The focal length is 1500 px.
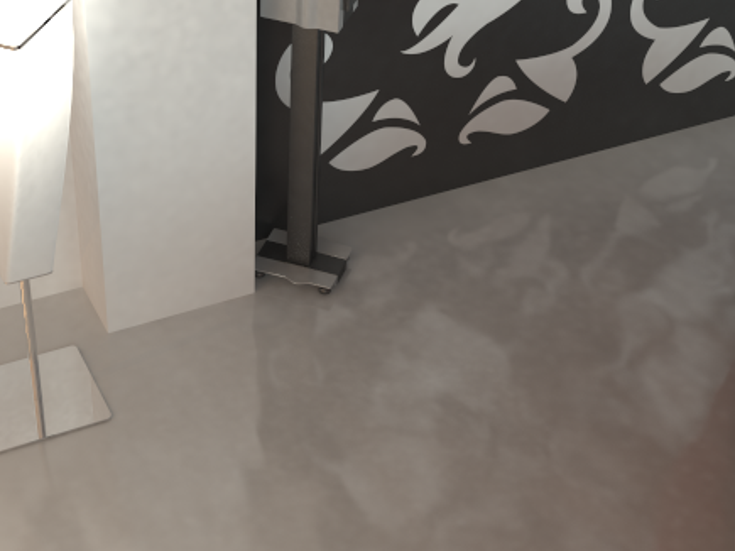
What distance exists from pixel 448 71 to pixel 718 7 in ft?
3.04

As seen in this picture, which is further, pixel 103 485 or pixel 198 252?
pixel 198 252

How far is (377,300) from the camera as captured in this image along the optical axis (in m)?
3.95

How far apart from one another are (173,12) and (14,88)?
54 centimetres

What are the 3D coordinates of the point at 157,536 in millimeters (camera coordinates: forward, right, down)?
(3300, -456, 568)

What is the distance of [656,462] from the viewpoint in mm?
3547

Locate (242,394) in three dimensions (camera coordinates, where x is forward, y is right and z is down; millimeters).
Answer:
(3654, -302, 288)

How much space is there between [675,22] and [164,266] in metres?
1.70

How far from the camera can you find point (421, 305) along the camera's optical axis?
13.0ft

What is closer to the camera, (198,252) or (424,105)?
(198,252)

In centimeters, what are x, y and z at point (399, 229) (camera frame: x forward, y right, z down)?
(420, 9, -13)

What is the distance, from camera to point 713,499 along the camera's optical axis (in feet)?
11.4

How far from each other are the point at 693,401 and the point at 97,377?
1.47 m

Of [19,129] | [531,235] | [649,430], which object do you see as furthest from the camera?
[531,235]

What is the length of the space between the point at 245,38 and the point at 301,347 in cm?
82

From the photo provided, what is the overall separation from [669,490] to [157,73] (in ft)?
4.98

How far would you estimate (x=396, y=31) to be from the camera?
3.91 metres

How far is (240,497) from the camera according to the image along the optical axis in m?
3.40

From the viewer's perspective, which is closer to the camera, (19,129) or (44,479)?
(19,129)

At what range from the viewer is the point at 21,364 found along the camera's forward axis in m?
3.69

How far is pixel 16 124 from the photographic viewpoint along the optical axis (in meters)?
2.96

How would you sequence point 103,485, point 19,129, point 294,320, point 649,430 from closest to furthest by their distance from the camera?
1. point 19,129
2. point 103,485
3. point 649,430
4. point 294,320

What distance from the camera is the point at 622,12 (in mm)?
4244
